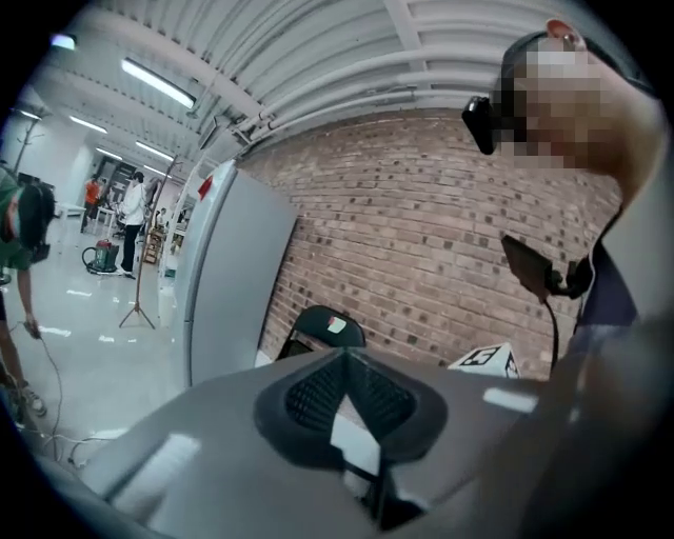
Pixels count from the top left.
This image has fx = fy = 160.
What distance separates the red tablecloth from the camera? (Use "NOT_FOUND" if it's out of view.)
NOT_FOUND

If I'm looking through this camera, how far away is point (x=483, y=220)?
Estimated at 23.3 inches.

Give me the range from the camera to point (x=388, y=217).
Around 32.4 inches.

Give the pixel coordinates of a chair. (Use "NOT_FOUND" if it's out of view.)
(x=321, y=328)

